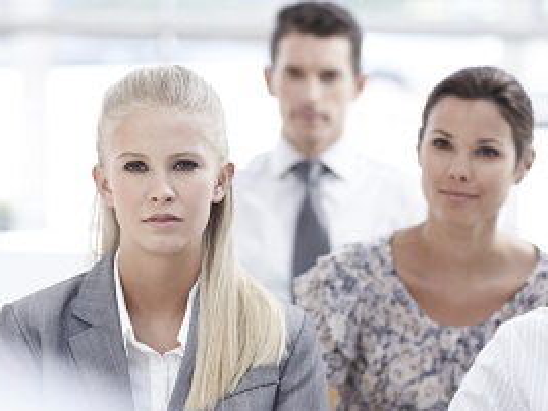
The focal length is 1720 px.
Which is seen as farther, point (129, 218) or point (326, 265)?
point (326, 265)

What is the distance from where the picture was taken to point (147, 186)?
2.58m

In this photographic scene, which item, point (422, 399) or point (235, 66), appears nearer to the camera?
point (422, 399)

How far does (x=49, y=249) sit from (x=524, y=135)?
277 centimetres

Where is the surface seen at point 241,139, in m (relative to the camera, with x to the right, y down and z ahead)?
(-0.11, -0.22, 5.75)

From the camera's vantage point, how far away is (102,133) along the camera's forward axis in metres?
2.65

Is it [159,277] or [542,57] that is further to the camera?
[542,57]

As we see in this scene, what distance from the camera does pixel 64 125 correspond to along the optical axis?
5.95m

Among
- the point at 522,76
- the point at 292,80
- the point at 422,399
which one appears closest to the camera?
the point at 422,399

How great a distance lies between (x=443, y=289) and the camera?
10.3 ft

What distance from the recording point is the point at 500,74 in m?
3.25

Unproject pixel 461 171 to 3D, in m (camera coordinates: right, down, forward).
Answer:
(0.34, -0.06, 3.18)

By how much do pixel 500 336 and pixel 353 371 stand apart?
2.13 ft

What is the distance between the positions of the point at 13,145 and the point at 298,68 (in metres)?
2.20

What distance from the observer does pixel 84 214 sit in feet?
19.5

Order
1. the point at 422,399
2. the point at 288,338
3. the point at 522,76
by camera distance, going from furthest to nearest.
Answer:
the point at 522,76 > the point at 422,399 > the point at 288,338

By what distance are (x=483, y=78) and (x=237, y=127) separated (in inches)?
102

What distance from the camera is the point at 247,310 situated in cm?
248

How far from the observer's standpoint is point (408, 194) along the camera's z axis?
12.7 ft

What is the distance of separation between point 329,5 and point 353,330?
120 centimetres

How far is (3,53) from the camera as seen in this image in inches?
242

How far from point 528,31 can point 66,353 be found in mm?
2948

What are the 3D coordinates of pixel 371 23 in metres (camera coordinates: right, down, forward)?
(0.30, -0.56, 5.26)
